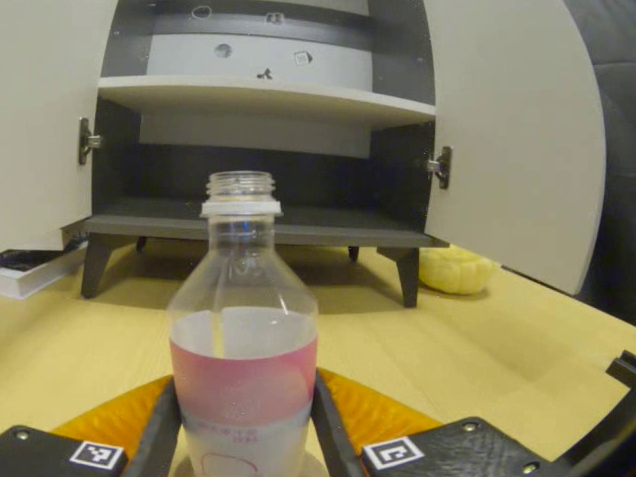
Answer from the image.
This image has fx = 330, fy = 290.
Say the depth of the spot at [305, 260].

roughly 659 mm

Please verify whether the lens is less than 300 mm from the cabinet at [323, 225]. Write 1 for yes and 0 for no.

0

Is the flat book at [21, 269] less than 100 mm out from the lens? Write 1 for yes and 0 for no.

0

